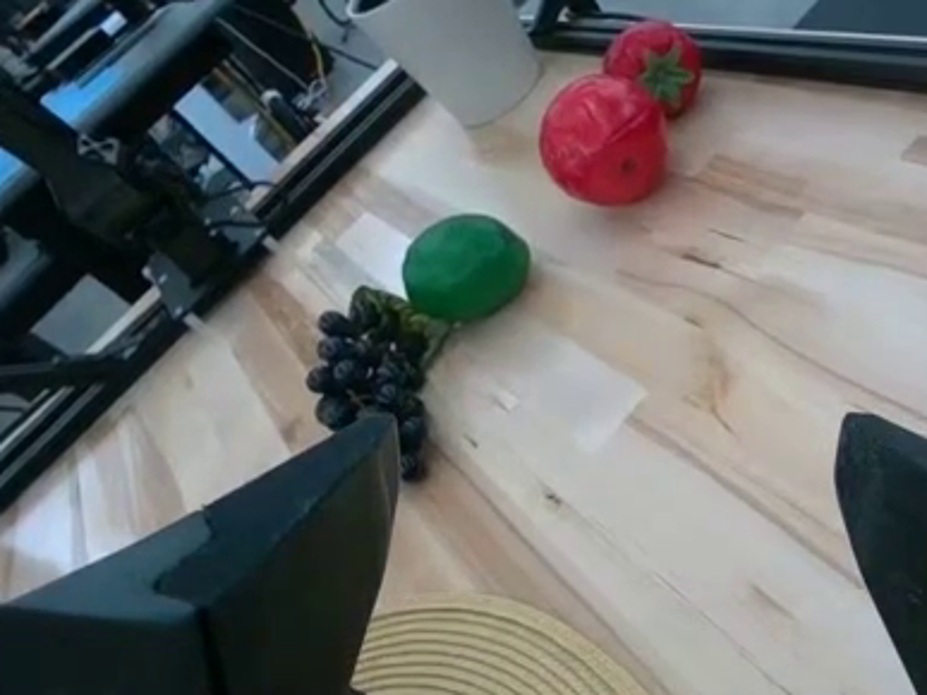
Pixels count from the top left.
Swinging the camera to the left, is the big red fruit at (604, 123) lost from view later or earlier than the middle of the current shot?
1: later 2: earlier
2
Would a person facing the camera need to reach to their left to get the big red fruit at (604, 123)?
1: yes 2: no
1
